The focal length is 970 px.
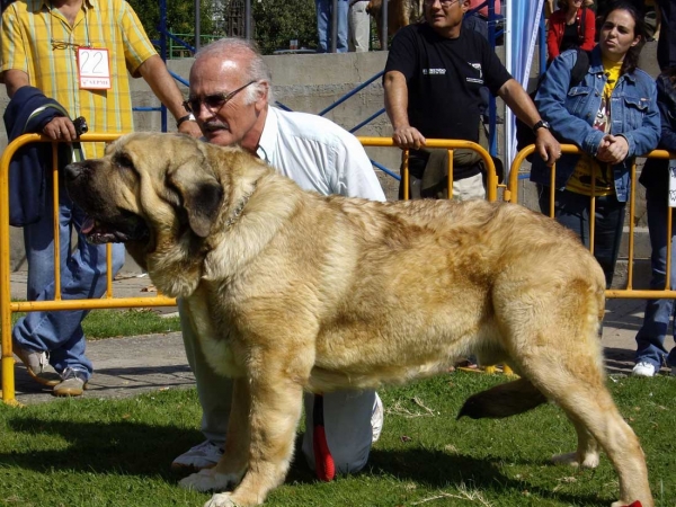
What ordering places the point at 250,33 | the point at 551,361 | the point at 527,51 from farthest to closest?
the point at 250,33, the point at 527,51, the point at 551,361

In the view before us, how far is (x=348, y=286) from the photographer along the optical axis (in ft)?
14.1

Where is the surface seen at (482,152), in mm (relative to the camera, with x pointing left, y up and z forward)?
(-1052, 733, 7043)

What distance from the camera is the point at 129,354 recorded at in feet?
25.8

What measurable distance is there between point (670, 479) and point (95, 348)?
4969 millimetres

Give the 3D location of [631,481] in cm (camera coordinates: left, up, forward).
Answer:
(-126, -98, 418)

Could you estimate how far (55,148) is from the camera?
6320 millimetres

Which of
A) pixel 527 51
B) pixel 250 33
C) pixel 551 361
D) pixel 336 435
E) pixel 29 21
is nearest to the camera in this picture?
pixel 551 361

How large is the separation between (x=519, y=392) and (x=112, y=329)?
4.87 meters

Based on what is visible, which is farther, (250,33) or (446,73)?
(250,33)

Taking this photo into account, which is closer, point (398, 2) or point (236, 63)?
point (236, 63)

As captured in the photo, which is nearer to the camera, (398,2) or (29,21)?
(29,21)

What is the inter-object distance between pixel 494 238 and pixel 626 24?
3.64 m

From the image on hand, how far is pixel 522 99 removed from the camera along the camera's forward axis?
7363mm

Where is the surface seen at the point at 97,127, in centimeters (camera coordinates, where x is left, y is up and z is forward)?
(173, 90, 698)

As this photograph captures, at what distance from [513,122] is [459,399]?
4.07 metres

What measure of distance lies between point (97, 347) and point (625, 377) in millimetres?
4249

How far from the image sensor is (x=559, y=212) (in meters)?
7.42

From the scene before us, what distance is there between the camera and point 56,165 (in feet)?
20.8

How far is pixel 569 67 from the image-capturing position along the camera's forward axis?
7.33 meters

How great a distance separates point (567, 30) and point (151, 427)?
24.6 ft

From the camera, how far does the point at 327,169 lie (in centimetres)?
501

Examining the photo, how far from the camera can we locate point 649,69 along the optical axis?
1147 centimetres
